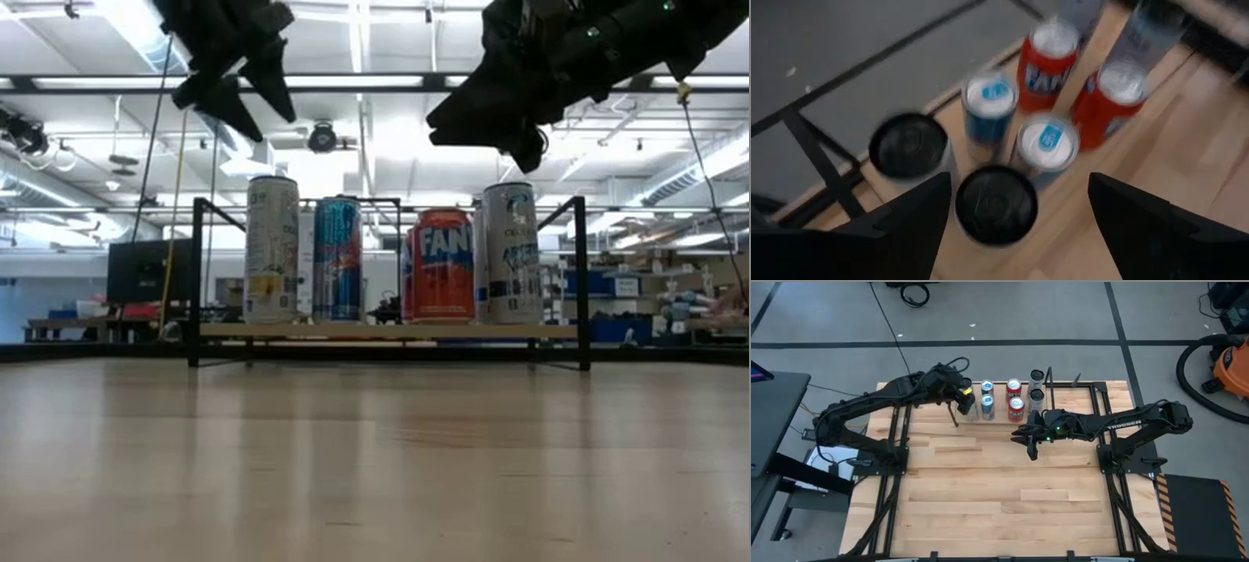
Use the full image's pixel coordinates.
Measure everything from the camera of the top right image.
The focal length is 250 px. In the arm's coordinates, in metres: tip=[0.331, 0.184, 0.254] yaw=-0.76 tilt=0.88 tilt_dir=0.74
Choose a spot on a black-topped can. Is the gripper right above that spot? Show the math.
Black-topped can: pixel (994, 204)
Where the gripper would land: (1011, 217)
Gap right in the image ≈ -0.012 m
Gap up in the image ≈ 0.008 m
Image right, in the arm's axes = (cos(yaw), sin(yaw)) = (cos(-0.76), sin(-0.76)) = (0.725, -0.689)
Image up, in the arm's axes = (-sin(yaw), cos(yaw)) = (0.689, 0.725)
Move = gap right * image right + gap up * image up = -0.012 * (0.725, -0.689) + 0.008 * (0.689, 0.725) = (-0.003, 0.014) m
Goal = tip + move = (0.331, 0.184) + (-0.003, 0.014) = (0.328, 0.198) m
Length of the move = sqrt((-0.003)^2 + 0.014^2) = 0.014 m
Lined up (within 0.02 m)? 0.014 < 0.02, so yes
